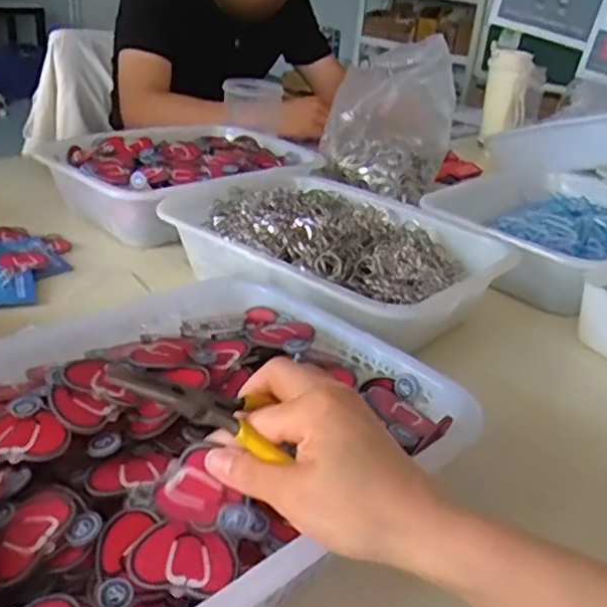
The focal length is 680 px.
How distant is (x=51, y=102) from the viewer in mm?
1623

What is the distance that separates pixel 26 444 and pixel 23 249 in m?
0.412

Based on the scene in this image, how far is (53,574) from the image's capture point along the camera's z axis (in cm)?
33.9

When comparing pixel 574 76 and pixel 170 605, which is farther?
pixel 574 76

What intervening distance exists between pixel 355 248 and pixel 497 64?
2.711 ft

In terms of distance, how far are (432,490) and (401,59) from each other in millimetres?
856

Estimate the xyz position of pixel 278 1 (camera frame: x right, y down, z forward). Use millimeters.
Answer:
(-51, -626, 1428)

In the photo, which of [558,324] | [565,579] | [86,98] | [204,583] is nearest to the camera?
[565,579]

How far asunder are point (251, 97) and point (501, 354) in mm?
647

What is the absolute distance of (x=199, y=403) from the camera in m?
0.311

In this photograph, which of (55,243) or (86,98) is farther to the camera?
(86,98)

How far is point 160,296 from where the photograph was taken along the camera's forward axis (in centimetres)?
57.6

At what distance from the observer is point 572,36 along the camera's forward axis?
175.5cm

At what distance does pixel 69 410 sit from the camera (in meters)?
0.395

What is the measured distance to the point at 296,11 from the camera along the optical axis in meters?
1.486

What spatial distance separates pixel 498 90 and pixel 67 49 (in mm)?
985

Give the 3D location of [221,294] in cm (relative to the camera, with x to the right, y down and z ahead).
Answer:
(-6.9, -0.7, 57.3)

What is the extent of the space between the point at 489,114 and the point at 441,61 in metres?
0.455

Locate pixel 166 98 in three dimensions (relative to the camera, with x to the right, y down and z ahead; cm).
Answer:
(-25.5, -38.0, 127.7)

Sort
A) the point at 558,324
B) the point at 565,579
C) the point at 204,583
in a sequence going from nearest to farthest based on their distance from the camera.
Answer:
the point at 565,579
the point at 204,583
the point at 558,324

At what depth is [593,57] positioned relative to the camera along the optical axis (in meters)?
1.679

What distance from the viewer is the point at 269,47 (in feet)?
4.684

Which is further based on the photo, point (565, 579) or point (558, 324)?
point (558, 324)
